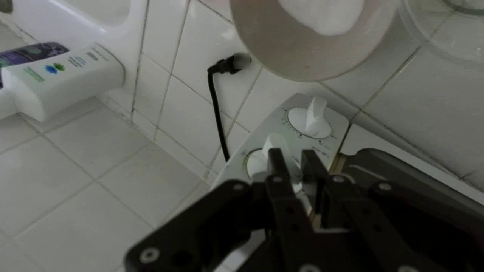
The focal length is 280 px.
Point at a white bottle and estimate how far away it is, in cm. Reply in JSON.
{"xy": [49, 83], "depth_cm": 34.6}
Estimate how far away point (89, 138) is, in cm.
43.6
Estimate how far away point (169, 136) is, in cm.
45.5
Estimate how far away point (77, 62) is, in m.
0.385
